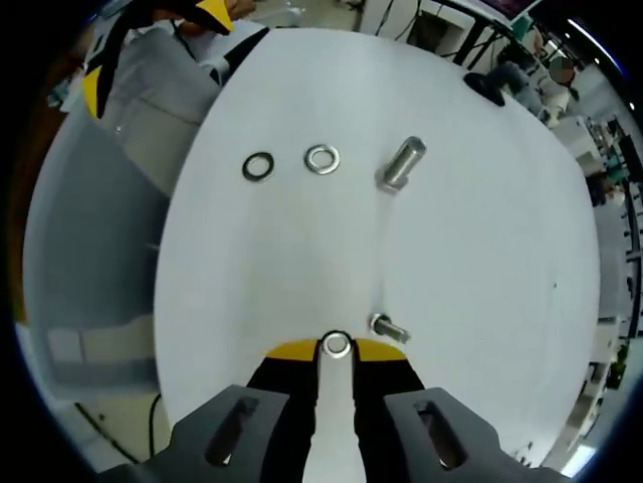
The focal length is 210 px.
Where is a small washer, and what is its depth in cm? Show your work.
Location: (323, 148)
Opposite edges: (304, 159), (340, 159)
Size in the image = 340 − 304 = 36 px
Actual size ≈ 3.6 cm
Distance from the camera = focal length × actual size / size in the image = 210 × 3.6 / 36 = 21.0 cm
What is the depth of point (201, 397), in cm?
15.0
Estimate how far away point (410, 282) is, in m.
0.191
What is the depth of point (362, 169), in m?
0.208
